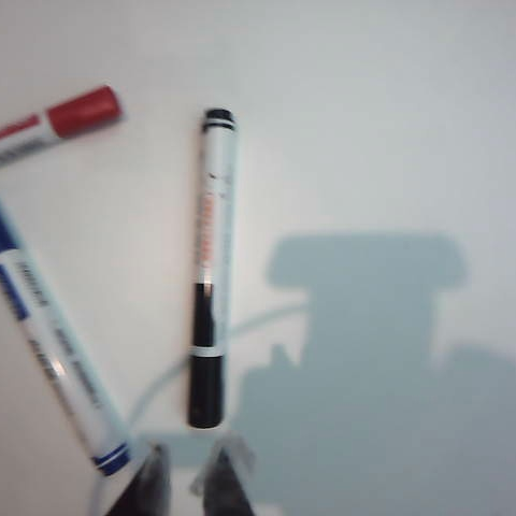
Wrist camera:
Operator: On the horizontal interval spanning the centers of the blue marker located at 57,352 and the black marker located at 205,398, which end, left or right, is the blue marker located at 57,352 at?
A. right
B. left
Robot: B
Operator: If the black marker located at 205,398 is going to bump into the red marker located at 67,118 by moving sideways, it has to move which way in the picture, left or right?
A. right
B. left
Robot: B
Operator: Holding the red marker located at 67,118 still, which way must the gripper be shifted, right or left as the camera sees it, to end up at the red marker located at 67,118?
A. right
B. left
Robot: B
